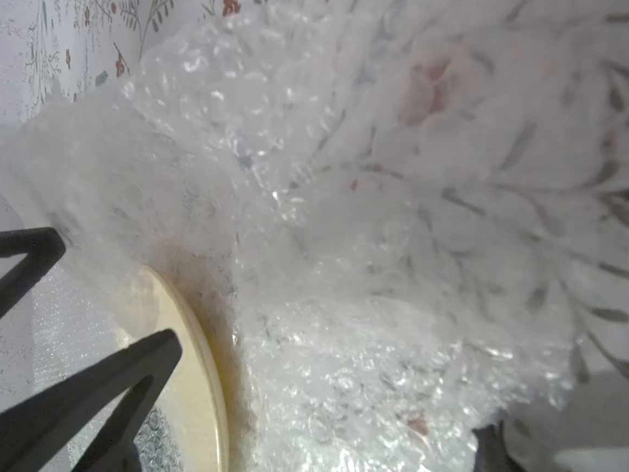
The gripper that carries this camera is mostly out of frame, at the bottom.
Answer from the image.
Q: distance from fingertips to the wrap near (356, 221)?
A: 7.1 cm.
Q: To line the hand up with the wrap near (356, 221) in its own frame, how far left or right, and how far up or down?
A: Right by 1.5 cm, then up by 4.2 cm.
